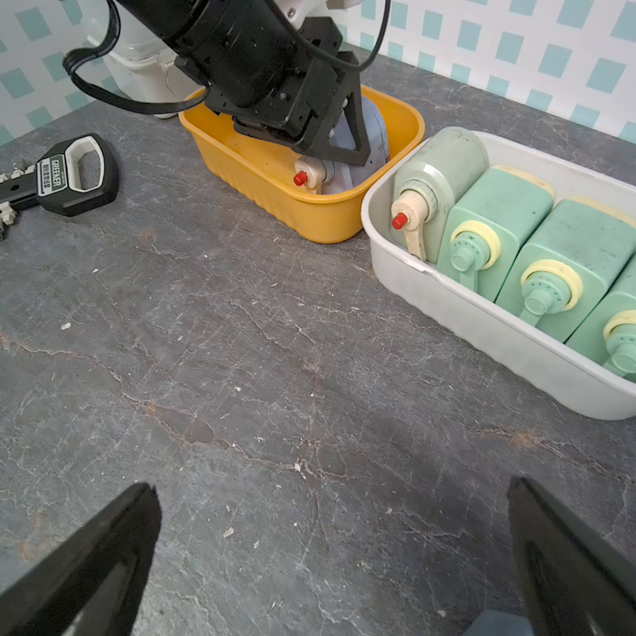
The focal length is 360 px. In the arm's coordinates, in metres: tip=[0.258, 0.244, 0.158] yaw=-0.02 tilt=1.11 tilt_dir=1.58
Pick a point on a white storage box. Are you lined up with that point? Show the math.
White storage box: at (593, 391)
Where the gripper would land, going straight down: (343, 559)
Offset right in the image ≈ 0.152 m
Offset up in the image ≈ 0.077 m
Image right, in the arm's axes = (cos(yaw), sin(yaw)) = (cos(-0.02), sin(-0.02)) = (1.000, -0.020)
Image up, in the arm's axes = (-sin(yaw), cos(yaw)) = (0.020, 1.000)
Move = offset right × image right + offset up × image up = 0.152 × (1.000, -0.020) + 0.077 × (0.020, 1.000) = (0.154, 0.074) m
Goal = tip + move = (0.258, 0.244) + (0.154, 0.074) = (0.412, 0.318) m
Distance to move = √(0.154² + 0.074²) = 0.171 m
Lined up (within 0.02 m)? 0.171 ≥ 0.02, so no
